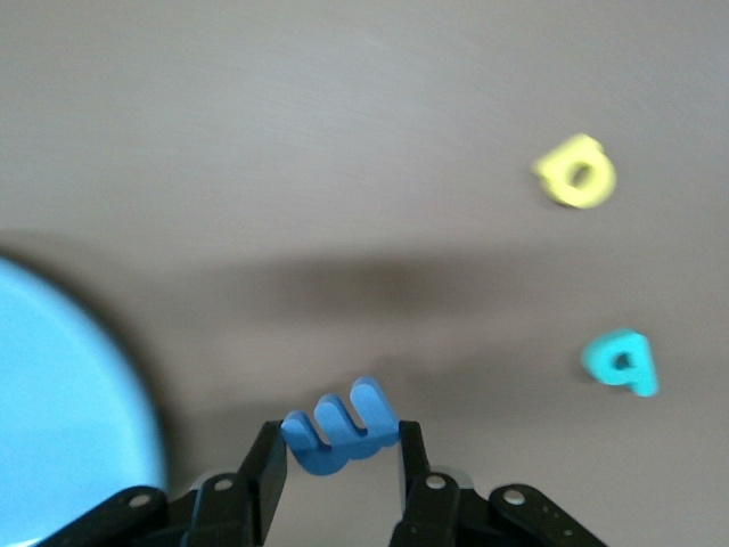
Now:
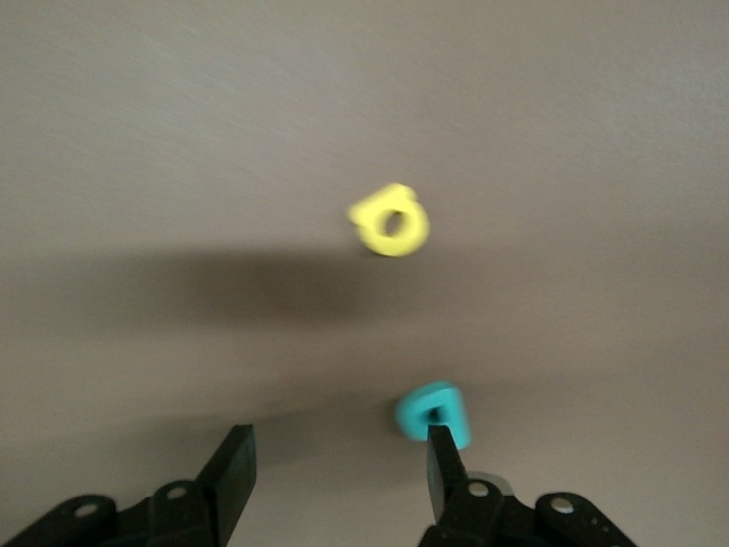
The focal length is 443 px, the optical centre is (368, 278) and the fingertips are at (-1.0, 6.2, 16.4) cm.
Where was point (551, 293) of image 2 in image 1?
out of view
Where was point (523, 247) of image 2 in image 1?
[718, 191]
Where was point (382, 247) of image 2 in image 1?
[569, 199]
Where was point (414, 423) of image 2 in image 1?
[602, 366]
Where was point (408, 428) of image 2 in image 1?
[596, 371]
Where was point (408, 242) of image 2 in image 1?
[596, 191]
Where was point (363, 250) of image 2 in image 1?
[549, 202]
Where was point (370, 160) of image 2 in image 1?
[555, 115]
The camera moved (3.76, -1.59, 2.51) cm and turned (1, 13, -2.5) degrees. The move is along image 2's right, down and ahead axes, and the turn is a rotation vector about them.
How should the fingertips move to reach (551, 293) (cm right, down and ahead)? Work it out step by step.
Match in image 1: out of view, so can't triangulate
Depth by eye: about 20.6 cm
Right of the camera = (x - centre x) * depth / focal length = (551 - 368) * 20.6 / 443 = 8.5 cm
Down from the camera = (y - centre y) * depth / focal length = (293 - 278) * 20.6 / 443 = 0.7 cm
From the fingertips = (right, down, depth) - fingertips = (8.5, 0.7, 20.6) - (-1.0, 6.2, 16.4) = (9.5, -5.5, 4.2) cm
Between the fingers? no
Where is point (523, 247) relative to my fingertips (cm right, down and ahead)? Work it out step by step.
Match in image 1: (718, 191)
Lens distortion: small
With the camera's turn undone = (718, 191) rotated by (-1, -13, 2.5) degrees = (580, 221)
Parallax in x = 580 - 523 = 57 px
Pixels from centre = 580 - 368 = 212 px
Depth = (focal length * move right - pixels from centre * move ahead) / parallax = (443 * 3.76 - 212 * 2.51) / 57 = (1665.68 - 532.12) / 57 = 1133.56 / 57 = 19.9 cm
Right of the camera = (x - centre x) * depth / focal length = (523 - 368) * 19.9 / 443 = 7.0 cm
Down from the camera = (y - centre y) * depth / focal length = (247 - 278) * 19.9 / 443 = -1.4 cm
From the fingertips = (right, down, depth) - fingertips = (7.0, -1.4, 19.9) - (-1.0, 6.2, 16.4) = (8.0, -7.6, 3.5) cm
Between the fingers? no
